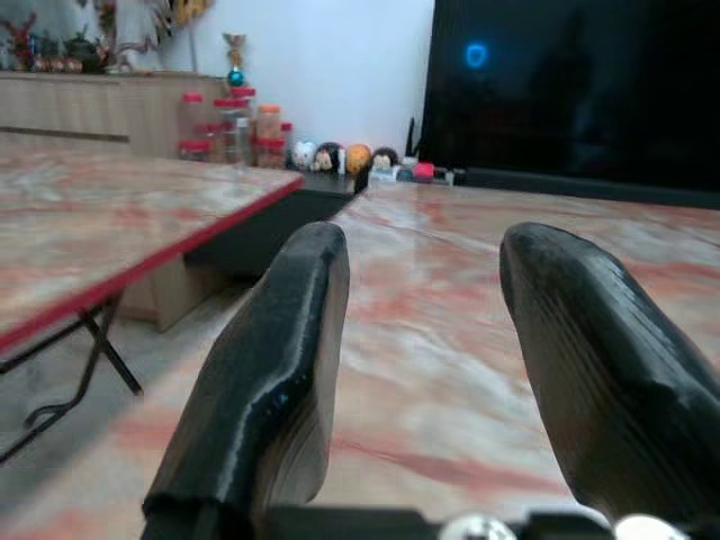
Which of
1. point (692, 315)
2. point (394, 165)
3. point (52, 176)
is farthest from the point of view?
point (394, 165)

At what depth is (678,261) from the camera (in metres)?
0.531

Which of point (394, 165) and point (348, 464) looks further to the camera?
point (394, 165)

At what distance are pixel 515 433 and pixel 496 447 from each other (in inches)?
0.69

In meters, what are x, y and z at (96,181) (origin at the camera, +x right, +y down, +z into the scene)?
(-0.460, -0.150, 0.795)

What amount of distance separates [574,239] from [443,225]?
0.563 metres

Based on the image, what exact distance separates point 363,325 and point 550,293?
0.291 meters

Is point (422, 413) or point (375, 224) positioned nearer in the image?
point (422, 413)

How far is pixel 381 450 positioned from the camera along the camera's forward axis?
241 mm

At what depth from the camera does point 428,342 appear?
1.118 ft

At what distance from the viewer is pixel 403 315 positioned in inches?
14.93

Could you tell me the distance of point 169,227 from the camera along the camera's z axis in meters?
0.574

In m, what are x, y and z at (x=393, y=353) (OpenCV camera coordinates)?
(0.024, 0.062, 0.326)

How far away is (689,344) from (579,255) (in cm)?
2.0

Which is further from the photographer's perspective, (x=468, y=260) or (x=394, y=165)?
(x=394, y=165)

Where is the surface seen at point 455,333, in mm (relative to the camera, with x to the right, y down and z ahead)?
(74, 51, 355)

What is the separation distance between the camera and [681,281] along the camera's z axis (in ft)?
1.548

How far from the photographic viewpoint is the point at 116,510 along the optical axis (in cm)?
20.4

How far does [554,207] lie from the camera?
30.43 inches

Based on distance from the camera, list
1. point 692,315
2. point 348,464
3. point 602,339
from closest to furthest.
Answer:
1. point 602,339
2. point 348,464
3. point 692,315

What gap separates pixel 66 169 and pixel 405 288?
78.0 centimetres

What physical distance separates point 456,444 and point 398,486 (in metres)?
0.043

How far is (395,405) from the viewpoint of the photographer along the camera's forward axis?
0.274m
